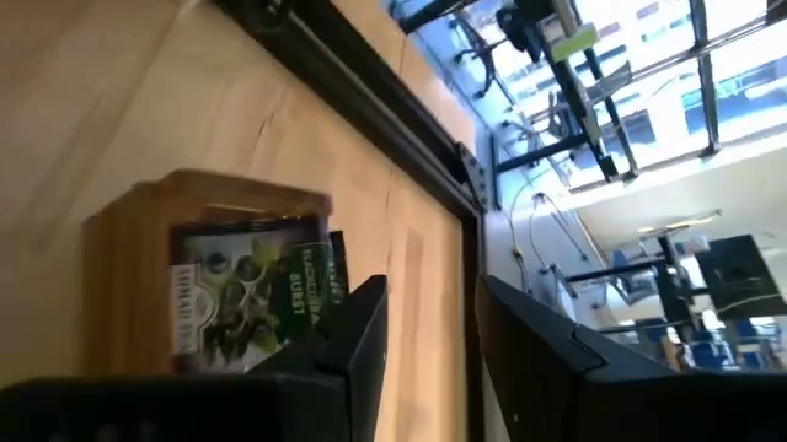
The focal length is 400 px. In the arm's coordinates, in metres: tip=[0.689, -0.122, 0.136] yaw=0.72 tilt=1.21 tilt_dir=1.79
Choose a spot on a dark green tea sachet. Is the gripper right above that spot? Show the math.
Dark green tea sachet: pixel (252, 295)
Spot straight below the gripper: (209, 361)
Error right in the image ~ -0.018 m (measured in the arm's xy plane; from this camera angle, the point appears right of the landing spot)
Error up in the image ~ 0.009 m
Image right, in the arm's axes = (cos(yaw), sin(yaw)) = (cos(0.72), sin(0.72)) = (0.752, 0.659)
Image up, in the arm's axes = (-sin(yaw), cos(yaw)) = (-0.659, 0.752)
Move = error right * image right + error up * image up = -0.018 * (0.752, 0.659) + 0.009 * (-0.659, 0.752) = (-0.019, -0.005) m
Goal = tip + move = (0.689, -0.122) + (-0.019, -0.005) = (0.670, -0.127) m
Distance to move = sqrt((-0.019)**2 + (-0.005)**2) = 0.01965 m
Lined up (within 0.02 m)? 0.01965 < 0.02, so yes
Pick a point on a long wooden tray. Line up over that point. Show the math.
Long wooden tray: pixel (146, 210)
Spot straight below the gripper: (209, 361)
Error right in the image ~ -0.055 m
Error up in the image ~ 0.028 m
Image right, in the arm's axes = (cos(yaw), sin(yaw)) = (cos(0.72), sin(0.72)) = (0.752, 0.659)
Image up, in the arm's axes = (-sin(yaw), cos(yaw)) = (-0.659, 0.752)
Move = error right * image right + error up * image up = -0.055 * (0.752, 0.659) + 0.028 * (-0.659, 0.752) = (-0.060, -0.015) m
Goal = tip + move = (0.689, -0.122) + (-0.060, -0.015) = (0.629, -0.137) m
Distance to move = sqrt((-0.060)**2 + (-0.015)**2) = 0.062 m
Lined up before moving (within 0.02 m)? 0.062 >= 0.02, so no
